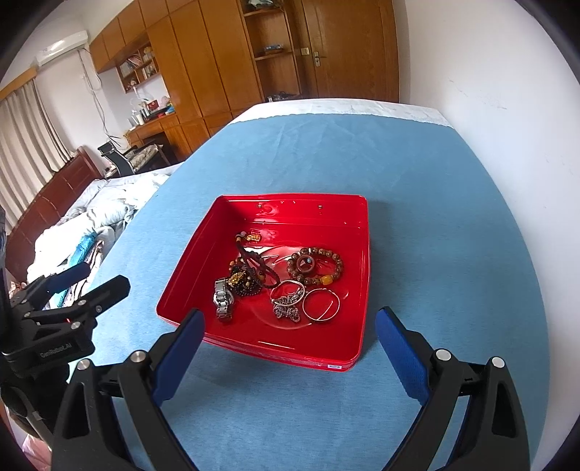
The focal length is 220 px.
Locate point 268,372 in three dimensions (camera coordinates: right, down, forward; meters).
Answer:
(-0.027, 0.145, 0.231)

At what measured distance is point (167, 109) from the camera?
210.5 cm

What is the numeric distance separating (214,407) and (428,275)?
0.329m

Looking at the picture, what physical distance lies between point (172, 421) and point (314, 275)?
285 mm

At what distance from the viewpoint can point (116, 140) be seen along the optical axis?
6.969 ft

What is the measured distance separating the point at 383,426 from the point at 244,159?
62.9 centimetres

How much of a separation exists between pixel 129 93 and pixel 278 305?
3.603 m

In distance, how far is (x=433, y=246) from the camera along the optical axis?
299mm

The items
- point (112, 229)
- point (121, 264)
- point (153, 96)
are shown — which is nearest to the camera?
point (121, 264)

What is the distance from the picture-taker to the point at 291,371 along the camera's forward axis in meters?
0.228

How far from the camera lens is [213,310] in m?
0.294

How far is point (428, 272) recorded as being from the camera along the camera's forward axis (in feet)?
0.897

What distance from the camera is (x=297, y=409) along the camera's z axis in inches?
7.75

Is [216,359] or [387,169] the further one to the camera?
[387,169]

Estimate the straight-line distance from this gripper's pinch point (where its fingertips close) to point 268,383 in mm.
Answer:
153

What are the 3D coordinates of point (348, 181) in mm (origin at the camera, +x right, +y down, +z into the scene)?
(116, -134, 430)

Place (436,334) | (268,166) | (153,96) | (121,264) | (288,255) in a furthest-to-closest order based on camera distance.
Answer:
1. (153,96)
2. (268,166)
3. (121,264)
4. (288,255)
5. (436,334)

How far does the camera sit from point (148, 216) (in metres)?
0.491

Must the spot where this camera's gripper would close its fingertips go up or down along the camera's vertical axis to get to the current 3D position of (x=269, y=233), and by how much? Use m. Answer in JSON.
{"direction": "up", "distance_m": 0.060}

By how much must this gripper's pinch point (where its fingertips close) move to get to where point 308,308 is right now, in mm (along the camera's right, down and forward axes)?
(21, 40, 146)

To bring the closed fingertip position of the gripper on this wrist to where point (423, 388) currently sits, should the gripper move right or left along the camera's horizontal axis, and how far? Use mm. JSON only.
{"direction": "right", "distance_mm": 46}

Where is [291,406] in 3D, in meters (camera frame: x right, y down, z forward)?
(0.001, 0.174, 0.200)

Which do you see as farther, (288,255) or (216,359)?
(288,255)

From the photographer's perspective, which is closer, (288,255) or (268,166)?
(288,255)

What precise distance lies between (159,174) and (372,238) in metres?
1.430

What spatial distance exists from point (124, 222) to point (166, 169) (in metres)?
0.534

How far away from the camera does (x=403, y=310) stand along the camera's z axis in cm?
24.8
